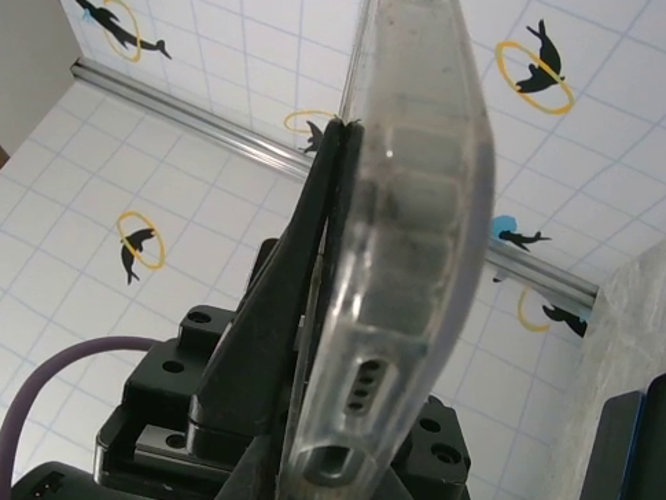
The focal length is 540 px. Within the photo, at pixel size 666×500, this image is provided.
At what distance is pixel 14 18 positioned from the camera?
1.903m

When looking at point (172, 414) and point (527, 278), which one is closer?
point (172, 414)

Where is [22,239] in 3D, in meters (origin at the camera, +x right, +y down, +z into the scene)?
(-0.495, -0.017, 0.826)

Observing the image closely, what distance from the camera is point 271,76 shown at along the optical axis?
768 millimetres

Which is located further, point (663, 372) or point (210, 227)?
point (210, 227)

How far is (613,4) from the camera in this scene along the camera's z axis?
1.603 feet

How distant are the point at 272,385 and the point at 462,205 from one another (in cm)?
8.9

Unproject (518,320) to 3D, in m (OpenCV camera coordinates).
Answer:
(0.287, 0.110, 0.849)

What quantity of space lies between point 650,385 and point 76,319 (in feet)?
2.432

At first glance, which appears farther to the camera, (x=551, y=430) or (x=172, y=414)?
(x=551, y=430)

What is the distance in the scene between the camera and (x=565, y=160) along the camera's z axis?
66.5 cm

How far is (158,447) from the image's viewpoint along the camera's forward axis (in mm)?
136

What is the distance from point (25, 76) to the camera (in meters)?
2.087

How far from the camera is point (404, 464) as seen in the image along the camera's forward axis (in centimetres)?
13.0

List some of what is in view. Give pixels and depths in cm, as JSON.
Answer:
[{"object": "case", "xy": [407, 210], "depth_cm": 4.8}]

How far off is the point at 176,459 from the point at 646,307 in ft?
2.125

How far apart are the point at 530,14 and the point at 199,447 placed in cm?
53.3

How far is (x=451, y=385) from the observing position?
799mm
